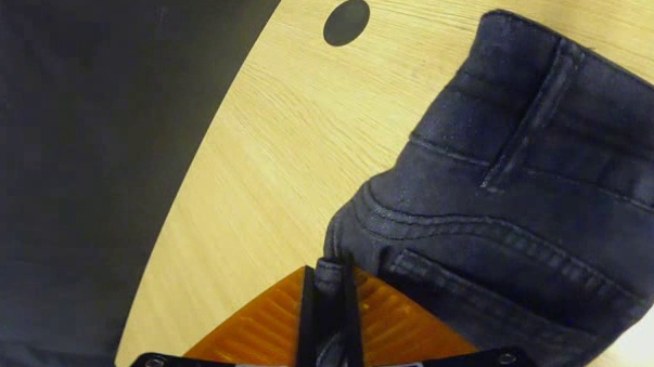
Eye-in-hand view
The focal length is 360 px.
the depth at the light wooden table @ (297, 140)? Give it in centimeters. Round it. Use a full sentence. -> From the look of it, the light wooden table @ (297, 140) is 32 cm from the camera.
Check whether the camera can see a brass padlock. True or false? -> false
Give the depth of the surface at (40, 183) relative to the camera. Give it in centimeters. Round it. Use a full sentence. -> The estimated depth of the surface at (40, 183) from the camera is 30 cm.
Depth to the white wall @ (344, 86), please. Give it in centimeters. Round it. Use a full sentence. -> No white wall in view, so I can't say.
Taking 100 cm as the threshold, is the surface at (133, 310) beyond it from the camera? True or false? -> false
